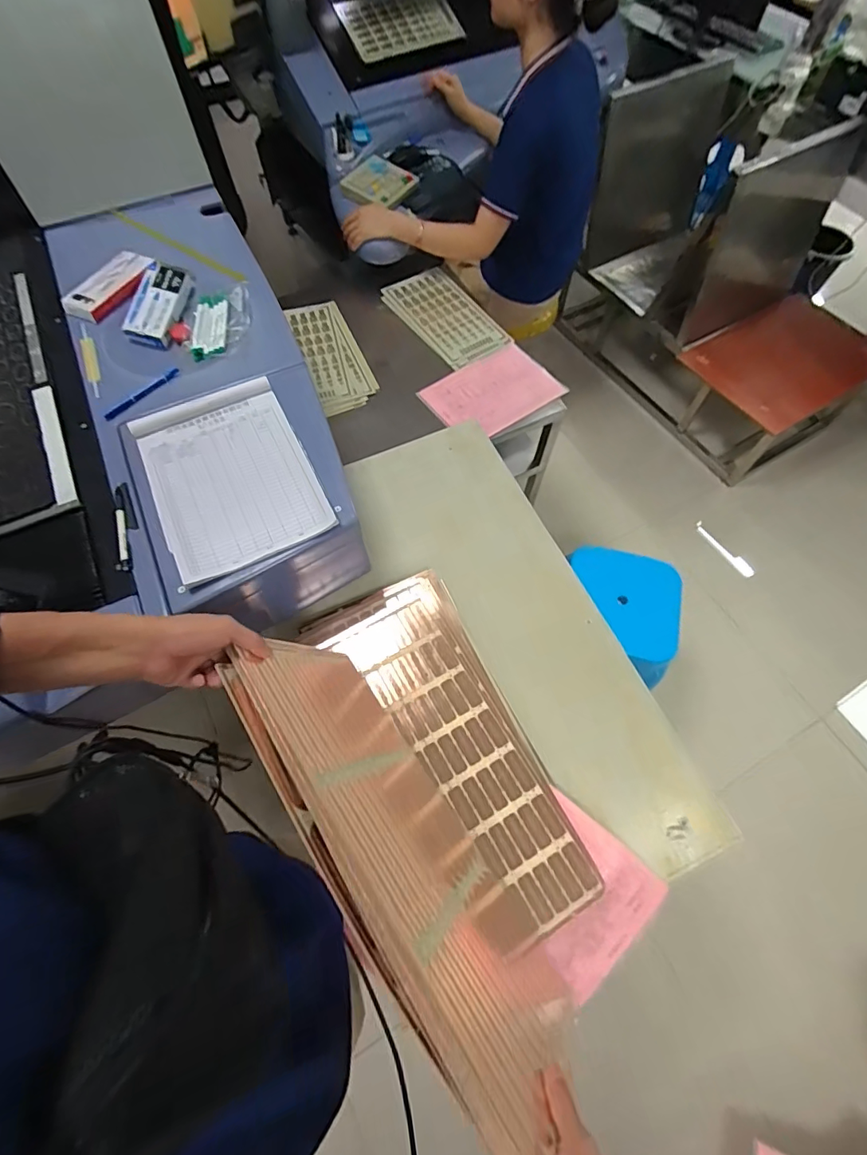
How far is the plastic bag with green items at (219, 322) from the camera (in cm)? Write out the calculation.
Opposite edges: (244, 283), (195, 360)
Real size parallel to the image plane ≈ 16.4 cm
Apparent size = sqrt((244 - 195)^2 + (360 - 283)^2) = 91 px
Focal length ≈ 490 px
Distance from the camera = focal length * real size / apparent size = 490 * 16.4 / 91 = 88.3 cm
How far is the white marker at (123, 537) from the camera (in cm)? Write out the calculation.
Opposite edges: (120, 504), (125, 572)
Real size parallel to the image plane ≈ 9.1 cm
Apparent size = sqrt((125 - 120)^2 + (572 - 504)^2) = 68 px
Distance from the camera = focal length * real size / apparent size = 490 * 9.1 / 68 = 65.6 cm
